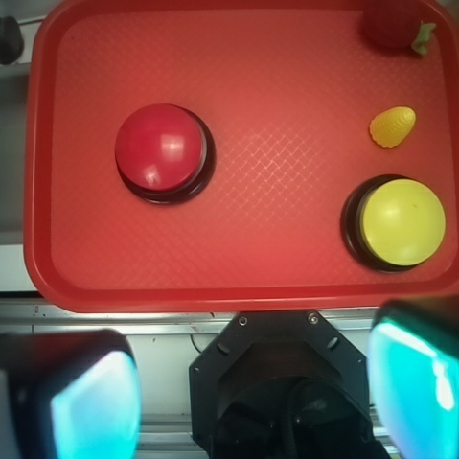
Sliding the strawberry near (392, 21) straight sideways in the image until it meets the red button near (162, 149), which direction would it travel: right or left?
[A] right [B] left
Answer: B
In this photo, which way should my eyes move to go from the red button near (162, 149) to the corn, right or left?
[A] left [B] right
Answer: B
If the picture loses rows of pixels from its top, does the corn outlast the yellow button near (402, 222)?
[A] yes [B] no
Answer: B
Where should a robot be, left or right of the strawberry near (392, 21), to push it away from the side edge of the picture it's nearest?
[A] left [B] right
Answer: B
